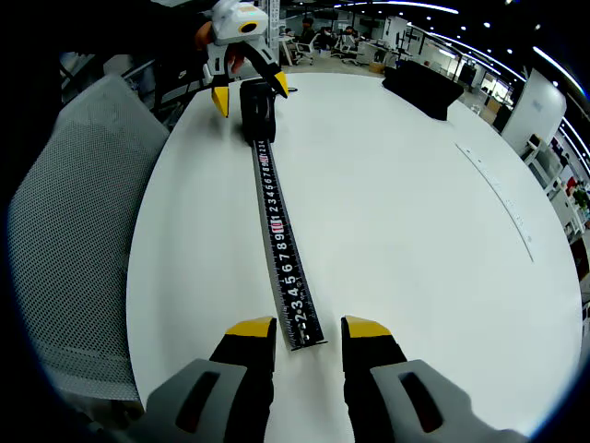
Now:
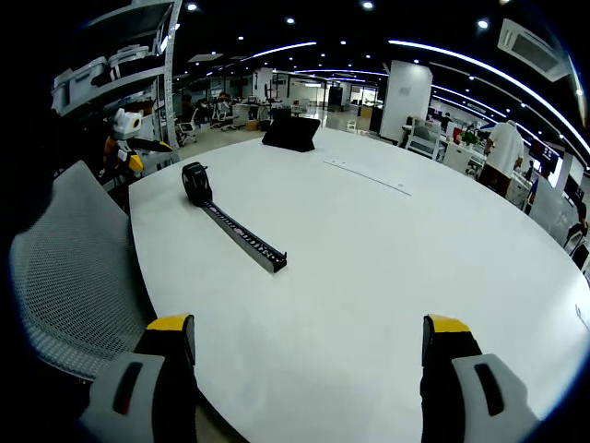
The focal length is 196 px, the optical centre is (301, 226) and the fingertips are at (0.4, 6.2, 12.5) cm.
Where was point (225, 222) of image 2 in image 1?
[263, 180]
